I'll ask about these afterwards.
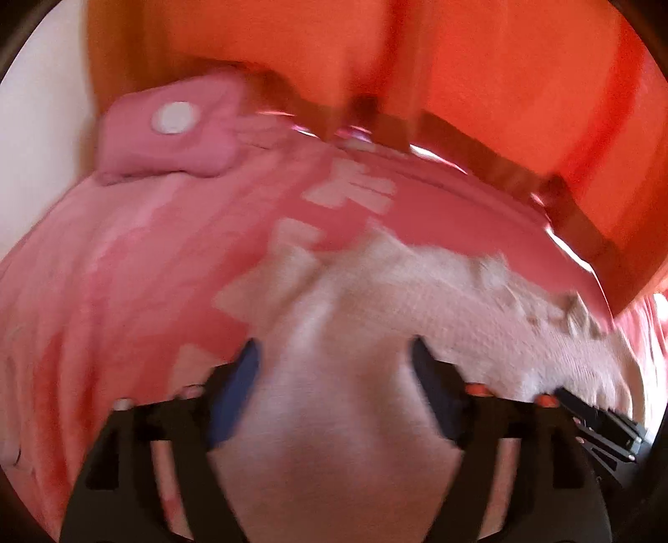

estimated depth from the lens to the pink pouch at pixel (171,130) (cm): 22.0
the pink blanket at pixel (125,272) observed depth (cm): 16.8
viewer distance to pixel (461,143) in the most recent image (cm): 28.6
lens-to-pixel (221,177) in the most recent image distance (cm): 25.4
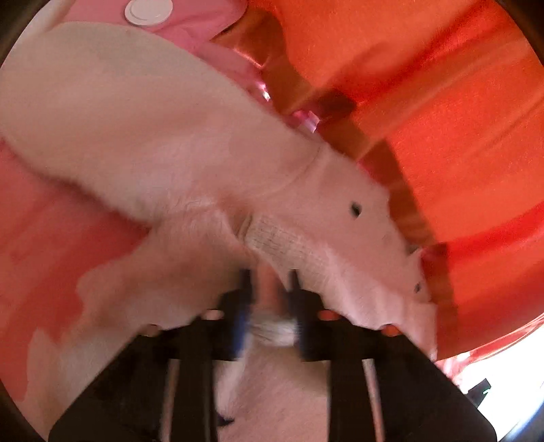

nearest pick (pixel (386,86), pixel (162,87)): pixel (162,87)
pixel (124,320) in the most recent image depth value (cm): 7.7
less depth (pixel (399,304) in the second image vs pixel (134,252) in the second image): pixel (134,252) in the second image
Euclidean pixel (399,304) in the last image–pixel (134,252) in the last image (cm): 27.6
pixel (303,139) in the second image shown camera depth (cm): 19.8
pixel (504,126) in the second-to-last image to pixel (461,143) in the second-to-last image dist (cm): 7.0
